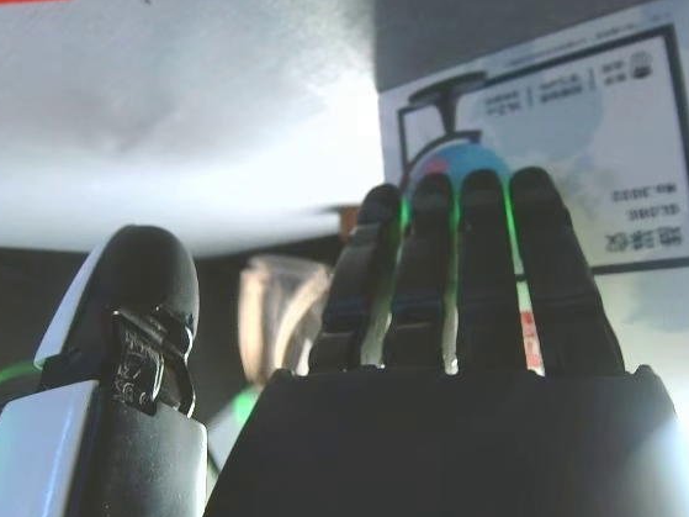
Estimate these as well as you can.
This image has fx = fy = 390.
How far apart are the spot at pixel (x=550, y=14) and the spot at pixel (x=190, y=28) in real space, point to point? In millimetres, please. approx 145 mm
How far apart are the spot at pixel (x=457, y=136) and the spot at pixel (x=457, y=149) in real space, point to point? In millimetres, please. approx 7 mm
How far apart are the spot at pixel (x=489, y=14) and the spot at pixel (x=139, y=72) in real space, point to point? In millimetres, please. approx 151 mm
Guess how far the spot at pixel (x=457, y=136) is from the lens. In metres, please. That's 0.183 m.
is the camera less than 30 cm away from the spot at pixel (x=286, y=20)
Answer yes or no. yes
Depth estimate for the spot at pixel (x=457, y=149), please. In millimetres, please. 182 mm.
